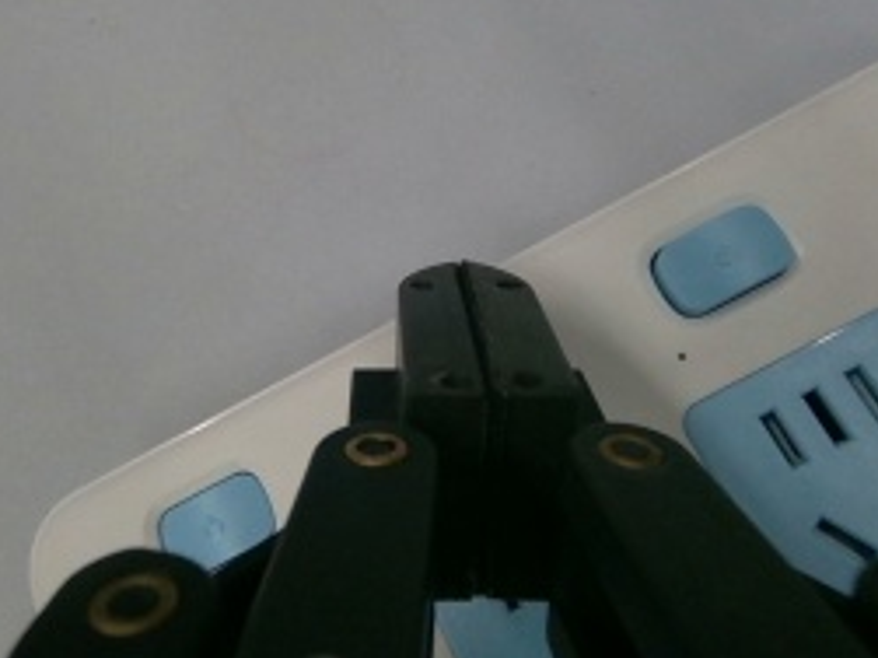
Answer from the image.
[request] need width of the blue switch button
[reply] About 1.2cm
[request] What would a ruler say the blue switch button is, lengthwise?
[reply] About 1.9cm
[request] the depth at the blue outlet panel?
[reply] About 9.8cm
